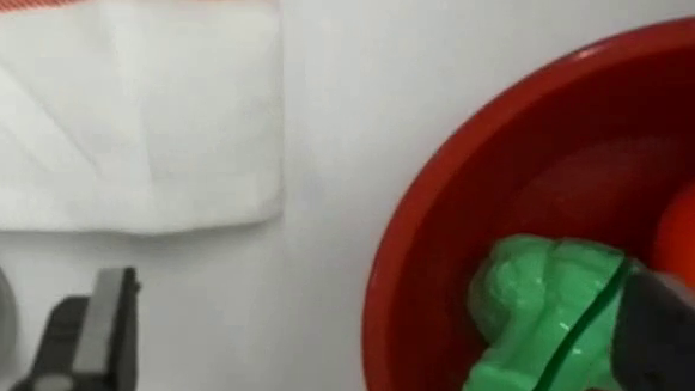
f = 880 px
**how far pixel (x=536, y=175) from the towel at pixel (x=75, y=107)
Tell me briefly.**
Best guess: 0.140 meters.

**Depth reading at the towel at pixel (x=75, y=107)? Answer in a sentence.**
It's about 0.256 meters away.

**What depth does the camera see the red bowl at pixel (x=590, y=141) at? Answer in a sentence.**
That's 0.271 meters.

**How far away does pixel (x=225, y=195) sit from the point where this was shot? Tell me briefly.**
Close to 0.264 meters.

**How far apart are the red bowl at pixel (x=590, y=141) and pixel (x=163, y=329) in real space, point to point? Tell me briefly.**
0.151 meters

